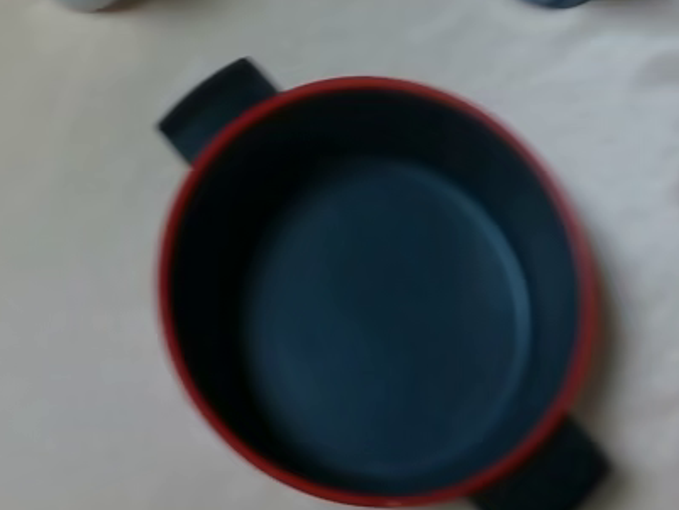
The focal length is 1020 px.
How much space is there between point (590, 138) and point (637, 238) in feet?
0.147

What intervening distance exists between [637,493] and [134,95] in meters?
0.252

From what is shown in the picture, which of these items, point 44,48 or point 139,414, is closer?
point 139,414

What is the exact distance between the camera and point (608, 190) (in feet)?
1.387

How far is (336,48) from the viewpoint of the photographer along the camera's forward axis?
434 mm

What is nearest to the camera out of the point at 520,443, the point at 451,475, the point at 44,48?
the point at 520,443

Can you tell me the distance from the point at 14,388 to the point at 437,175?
18.7 cm

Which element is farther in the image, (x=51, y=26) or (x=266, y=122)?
(x=51, y=26)

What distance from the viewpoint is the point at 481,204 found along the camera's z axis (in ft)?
1.339

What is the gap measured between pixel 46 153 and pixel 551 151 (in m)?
0.208

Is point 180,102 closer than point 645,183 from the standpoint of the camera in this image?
Yes

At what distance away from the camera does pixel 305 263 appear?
410 mm

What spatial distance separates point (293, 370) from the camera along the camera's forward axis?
15.77 inches

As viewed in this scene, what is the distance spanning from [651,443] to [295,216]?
0.160 meters

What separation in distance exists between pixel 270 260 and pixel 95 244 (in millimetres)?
72

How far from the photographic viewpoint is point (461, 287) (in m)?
0.407

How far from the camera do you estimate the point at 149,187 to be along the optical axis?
0.418 meters

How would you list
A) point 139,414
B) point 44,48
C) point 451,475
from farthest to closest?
point 44,48
point 139,414
point 451,475

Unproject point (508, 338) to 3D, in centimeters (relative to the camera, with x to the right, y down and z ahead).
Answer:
(6.4, 3.1, 40.0)

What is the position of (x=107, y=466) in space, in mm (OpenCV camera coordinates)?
(-89, 81, 394)

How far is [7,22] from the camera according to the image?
43.2 centimetres

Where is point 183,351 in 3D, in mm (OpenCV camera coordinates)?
(-51, 32, 337)

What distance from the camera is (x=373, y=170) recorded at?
416mm
